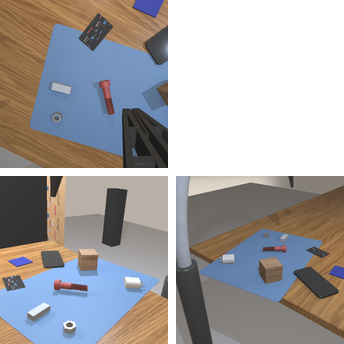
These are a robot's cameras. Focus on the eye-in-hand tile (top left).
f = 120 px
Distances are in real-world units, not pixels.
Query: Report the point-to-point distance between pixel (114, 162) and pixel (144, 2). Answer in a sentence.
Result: From pixel (114, 162) to pixel (144, 2) it is 483 mm.
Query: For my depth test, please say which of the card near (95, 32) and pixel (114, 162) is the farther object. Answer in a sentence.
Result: Comparing how far the card near (95, 32) and pixel (114, 162) are from the camera, the farther is pixel (114, 162).
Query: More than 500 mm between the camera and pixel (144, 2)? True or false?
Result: False.
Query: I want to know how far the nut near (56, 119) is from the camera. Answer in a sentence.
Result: Along the camera's viewing axis, the nut near (56, 119) is 389 mm out.
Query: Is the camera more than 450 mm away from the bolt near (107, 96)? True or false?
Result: False.
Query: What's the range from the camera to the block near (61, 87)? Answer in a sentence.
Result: The range from the camera to the block near (61, 87) is 362 mm.
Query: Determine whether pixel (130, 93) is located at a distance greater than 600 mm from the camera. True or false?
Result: False.
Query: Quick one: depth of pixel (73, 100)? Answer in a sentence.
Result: The depth of pixel (73, 100) is 382 mm.
